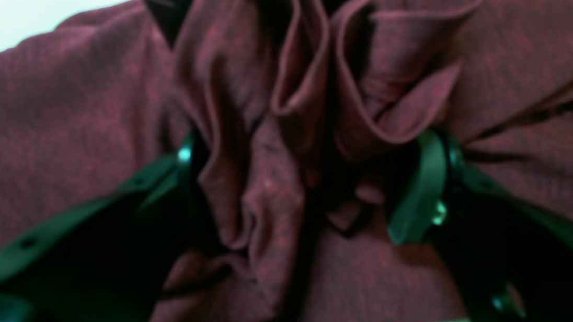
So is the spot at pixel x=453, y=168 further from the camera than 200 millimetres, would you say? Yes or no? No.
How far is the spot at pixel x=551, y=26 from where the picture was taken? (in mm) Roughly 85 millimetres.
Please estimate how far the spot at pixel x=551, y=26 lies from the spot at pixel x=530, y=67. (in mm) It comes to 16 millimetres.
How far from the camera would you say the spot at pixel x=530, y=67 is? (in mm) The spot at pixel x=530, y=67 sits about 86 millimetres away.
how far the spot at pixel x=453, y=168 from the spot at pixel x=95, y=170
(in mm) Roughly 118 millimetres.
